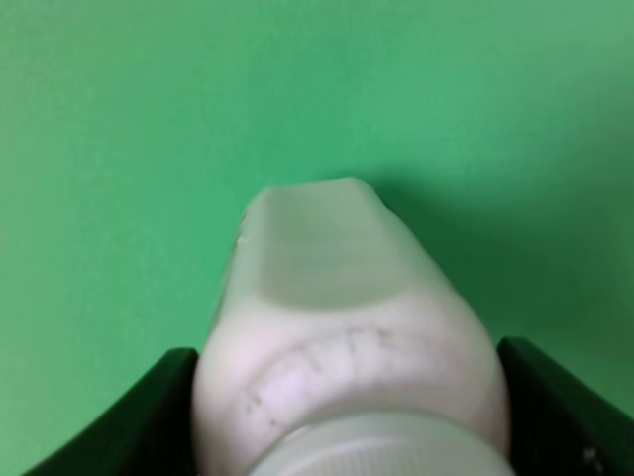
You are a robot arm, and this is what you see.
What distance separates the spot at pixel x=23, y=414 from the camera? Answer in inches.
It's roughly 9.1 inches from the lens.
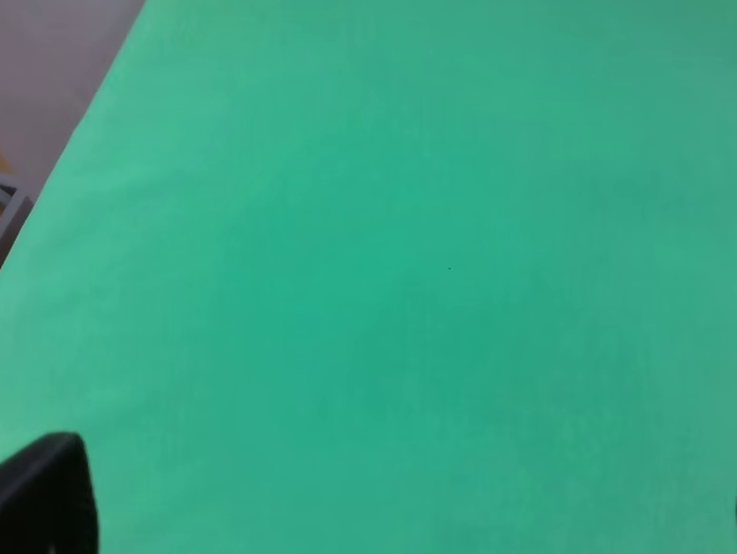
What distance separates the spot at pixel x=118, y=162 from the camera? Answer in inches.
It's roughly 20.0 inches from the lens.
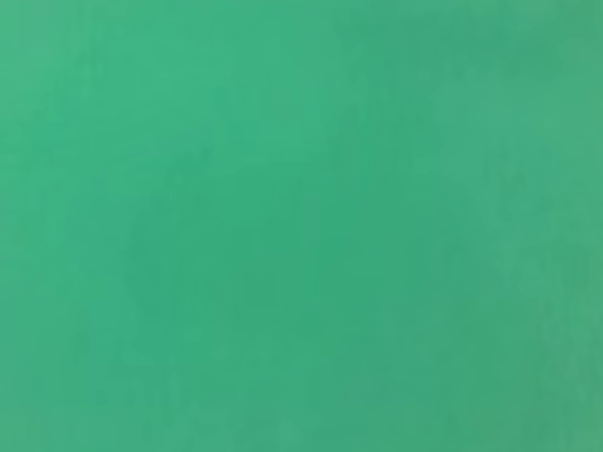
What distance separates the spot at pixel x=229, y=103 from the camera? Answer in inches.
It's roughly 18.2 inches from the lens.
